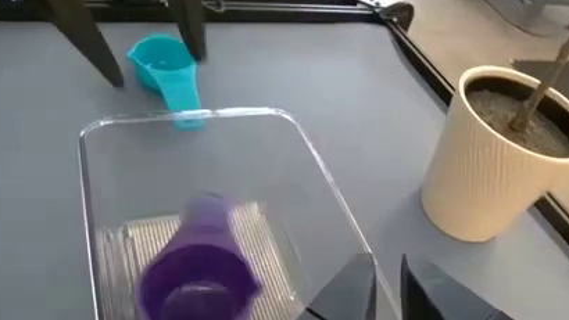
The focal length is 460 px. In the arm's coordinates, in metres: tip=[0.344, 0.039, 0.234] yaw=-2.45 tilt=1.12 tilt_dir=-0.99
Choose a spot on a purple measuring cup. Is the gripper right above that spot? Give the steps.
Purple measuring cup: pixel (197, 291)
Where the gripper would land: below the picture
Error right in the picture ≈ -0.082 m
Error up in the picture ≈ 0.122 m
Picture right, in the arm's axes = (cos(yaw), sin(yaw)) = (cos(-2.45), sin(-2.45)) = (-0.770, -0.638)
Picture up, in the arm's axes = (-sin(yaw), cos(yaw)) = (0.638, -0.770)
Move = error right * picture right + error up * picture up = -0.082 * (-0.770, -0.638) + 0.122 * (0.638, -0.770) = (0.141, -0.042) m
New position = tip + move = (0.344, 0.039) + (0.141, -0.042) = (0.485, -0.003) m
Length of the move = sqrt(0.141^2 + (-0.042)^2) = 0.147 m
Lined up (within 0.02 m)? 0.147 >= 0.02, so no
